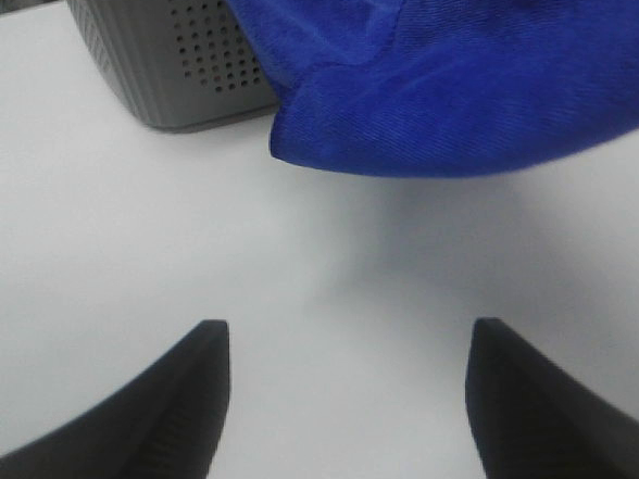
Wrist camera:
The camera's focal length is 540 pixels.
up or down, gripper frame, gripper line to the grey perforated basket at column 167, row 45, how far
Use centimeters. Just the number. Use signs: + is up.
4.9
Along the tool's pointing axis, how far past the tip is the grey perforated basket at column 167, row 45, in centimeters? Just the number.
28.5
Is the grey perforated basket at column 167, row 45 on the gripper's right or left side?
left
